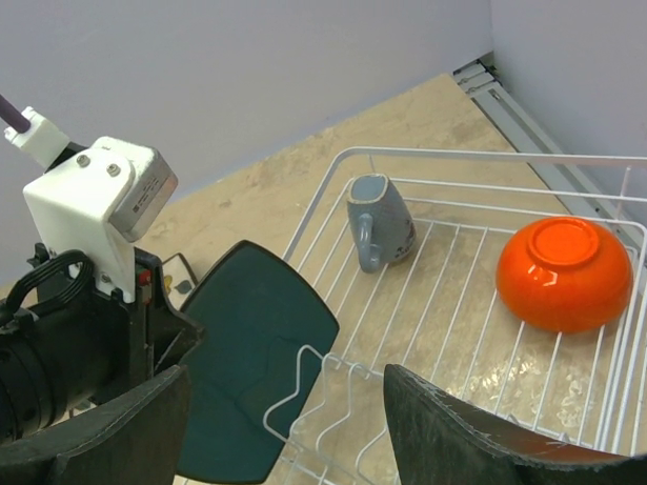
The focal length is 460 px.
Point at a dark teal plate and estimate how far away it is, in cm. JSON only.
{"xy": [261, 310], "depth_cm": 39.6}
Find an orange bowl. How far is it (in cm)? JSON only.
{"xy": [565, 265], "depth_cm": 36.8}
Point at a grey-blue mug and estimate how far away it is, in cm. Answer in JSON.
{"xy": [382, 225], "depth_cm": 46.8}
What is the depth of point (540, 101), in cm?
61.0
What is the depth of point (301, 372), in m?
0.424
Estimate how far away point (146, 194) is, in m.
0.209
